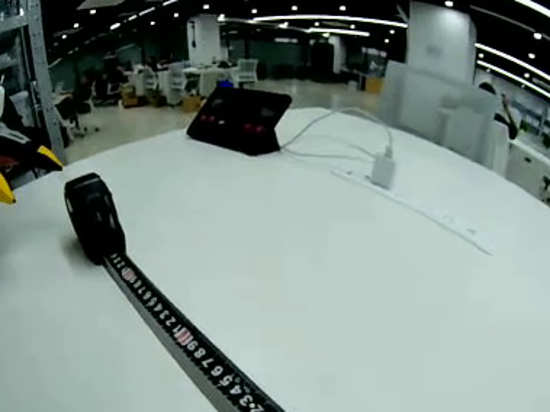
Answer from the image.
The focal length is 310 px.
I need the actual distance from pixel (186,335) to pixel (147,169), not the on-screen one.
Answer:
368 mm
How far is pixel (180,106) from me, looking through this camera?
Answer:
4347 mm
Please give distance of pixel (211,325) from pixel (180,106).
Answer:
4628 mm
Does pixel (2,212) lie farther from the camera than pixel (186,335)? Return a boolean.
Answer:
true
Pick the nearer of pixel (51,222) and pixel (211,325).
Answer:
pixel (211,325)
